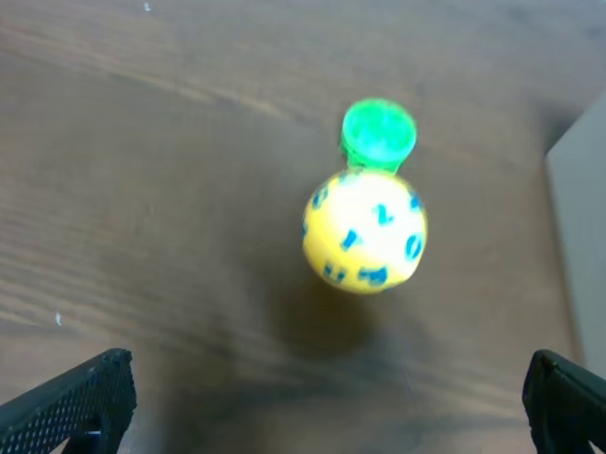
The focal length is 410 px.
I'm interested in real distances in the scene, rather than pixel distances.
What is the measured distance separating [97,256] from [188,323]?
6.4 centimetres

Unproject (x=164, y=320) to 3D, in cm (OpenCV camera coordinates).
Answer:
(-7.1, 4.9, 21.6)

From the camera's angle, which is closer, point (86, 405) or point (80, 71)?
point (86, 405)

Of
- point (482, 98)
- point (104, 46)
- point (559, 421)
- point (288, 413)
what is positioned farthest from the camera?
point (482, 98)

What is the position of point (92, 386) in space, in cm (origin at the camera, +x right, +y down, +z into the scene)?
(-4.1, 3.1, 8.2)

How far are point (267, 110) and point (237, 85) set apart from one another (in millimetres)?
33

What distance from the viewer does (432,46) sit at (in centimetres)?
38.2

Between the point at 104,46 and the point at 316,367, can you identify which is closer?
the point at 316,367

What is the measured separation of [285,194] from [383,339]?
10.9cm

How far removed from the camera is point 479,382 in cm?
21.8

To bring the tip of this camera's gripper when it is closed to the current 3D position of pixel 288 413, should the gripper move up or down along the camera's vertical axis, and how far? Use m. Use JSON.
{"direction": "down", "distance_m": 0.057}

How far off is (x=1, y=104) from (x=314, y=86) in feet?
0.709

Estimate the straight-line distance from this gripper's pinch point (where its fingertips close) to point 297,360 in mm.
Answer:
124

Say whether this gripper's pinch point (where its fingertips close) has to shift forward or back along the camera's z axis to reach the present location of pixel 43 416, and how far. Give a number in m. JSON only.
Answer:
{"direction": "back", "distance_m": 0.026}

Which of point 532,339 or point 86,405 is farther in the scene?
point 532,339

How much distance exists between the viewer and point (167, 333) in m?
0.213

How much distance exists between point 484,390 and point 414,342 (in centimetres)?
4.4

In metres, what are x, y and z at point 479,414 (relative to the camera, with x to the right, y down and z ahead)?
(0.092, 0.098, 0.209)

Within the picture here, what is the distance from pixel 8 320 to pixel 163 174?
0.113 meters

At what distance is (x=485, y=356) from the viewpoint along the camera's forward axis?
0.226m

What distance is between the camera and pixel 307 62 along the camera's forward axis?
344 millimetres

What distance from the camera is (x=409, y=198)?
0.202 metres

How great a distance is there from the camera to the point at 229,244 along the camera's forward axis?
0.244 m

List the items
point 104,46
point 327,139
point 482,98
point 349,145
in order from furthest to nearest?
1. point 482,98
2. point 104,46
3. point 327,139
4. point 349,145

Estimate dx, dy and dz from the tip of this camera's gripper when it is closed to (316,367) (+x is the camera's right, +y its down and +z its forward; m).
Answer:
(0.003, 0.039, 0.117)

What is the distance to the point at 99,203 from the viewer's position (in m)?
0.248

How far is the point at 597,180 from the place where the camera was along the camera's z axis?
0.246 m
